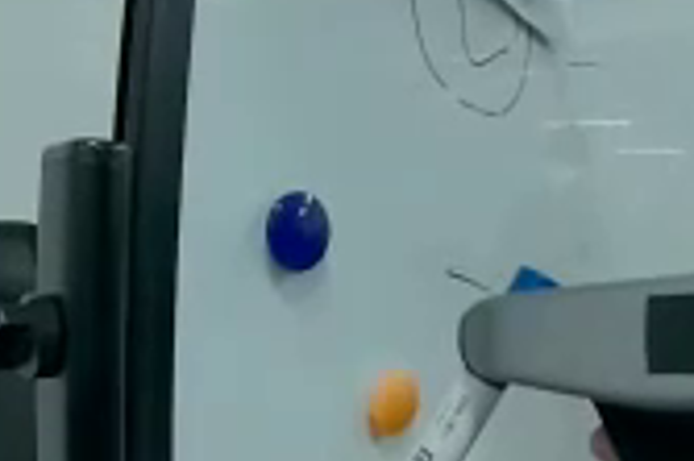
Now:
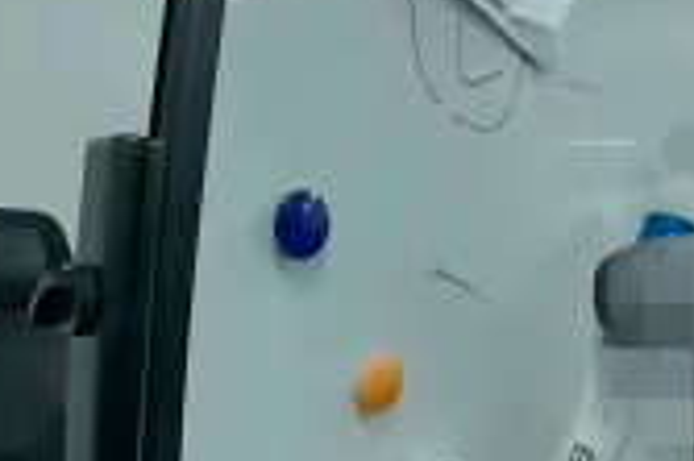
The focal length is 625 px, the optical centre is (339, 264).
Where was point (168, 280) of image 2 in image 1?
[144, 307]
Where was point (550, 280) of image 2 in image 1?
[570, 277]
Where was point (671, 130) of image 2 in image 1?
[673, 108]
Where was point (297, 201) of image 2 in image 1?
[291, 205]
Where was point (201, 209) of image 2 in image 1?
[180, 218]
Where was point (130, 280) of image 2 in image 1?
[100, 301]
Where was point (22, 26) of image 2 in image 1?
[2, 32]
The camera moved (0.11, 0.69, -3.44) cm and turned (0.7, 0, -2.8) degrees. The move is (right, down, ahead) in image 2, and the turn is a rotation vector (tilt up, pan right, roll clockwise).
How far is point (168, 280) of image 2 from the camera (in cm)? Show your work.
Match in image 1: (144, 307)
Lens distortion: small
Corrected for the turn = (144, 307) rotated by (-0.7, 0, 2.8) degrees = (142, 305)
Shift in x = 142 - 168 = -26 px
Pixels from centre = 142 - 339 = -197 px
Depth = (focal length * move right - pixels from centre * move ahead) / shift = (625 * 0.11 - (-197) * (-3.44)) / (-26) = (68.75 - 677.68) / (-26) = -608.93 / (-26) = 23.4 cm
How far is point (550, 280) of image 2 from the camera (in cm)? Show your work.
Match in image 1: (570, 277)
Lens distortion: too large to triangulate
Depth by eye: about 44.8 cm
